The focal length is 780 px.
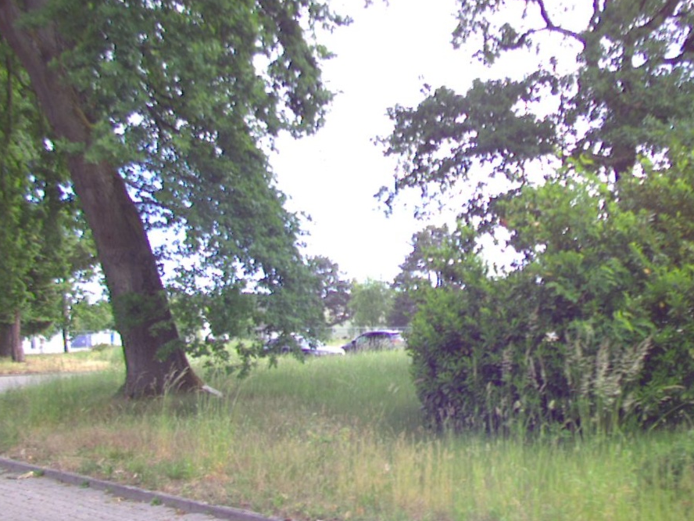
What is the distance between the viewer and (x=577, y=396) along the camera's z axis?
9.86 m

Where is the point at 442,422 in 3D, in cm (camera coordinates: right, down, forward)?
(132, 218, 1057)

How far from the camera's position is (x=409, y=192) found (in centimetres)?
1974

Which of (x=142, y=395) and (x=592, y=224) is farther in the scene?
(x=142, y=395)

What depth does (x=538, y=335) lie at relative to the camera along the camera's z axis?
33.6 feet

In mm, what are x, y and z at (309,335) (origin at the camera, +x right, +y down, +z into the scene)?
(-637, 1258, 13395)

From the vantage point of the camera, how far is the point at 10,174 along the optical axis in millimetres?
21551

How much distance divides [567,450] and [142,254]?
934 centimetres

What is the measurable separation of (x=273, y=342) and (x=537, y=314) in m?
4.92

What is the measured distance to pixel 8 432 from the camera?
35.6ft

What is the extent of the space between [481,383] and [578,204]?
3206 mm

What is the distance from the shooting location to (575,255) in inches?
357

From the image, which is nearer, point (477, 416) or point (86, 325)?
point (477, 416)

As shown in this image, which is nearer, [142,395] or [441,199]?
[142,395]

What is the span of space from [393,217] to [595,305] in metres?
15.2

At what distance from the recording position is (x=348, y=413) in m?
12.9

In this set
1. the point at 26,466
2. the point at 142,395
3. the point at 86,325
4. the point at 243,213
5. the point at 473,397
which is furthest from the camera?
the point at 86,325

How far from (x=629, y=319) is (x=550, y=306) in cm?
143

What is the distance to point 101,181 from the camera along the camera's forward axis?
13.8m

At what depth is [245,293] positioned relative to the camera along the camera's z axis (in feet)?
39.4

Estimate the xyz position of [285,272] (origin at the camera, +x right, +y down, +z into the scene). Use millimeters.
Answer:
(-1031, 221, 13609)

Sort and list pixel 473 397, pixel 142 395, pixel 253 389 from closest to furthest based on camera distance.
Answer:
1. pixel 473 397
2. pixel 142 395
3. pixel 253 389

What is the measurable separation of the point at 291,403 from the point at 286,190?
3951mm
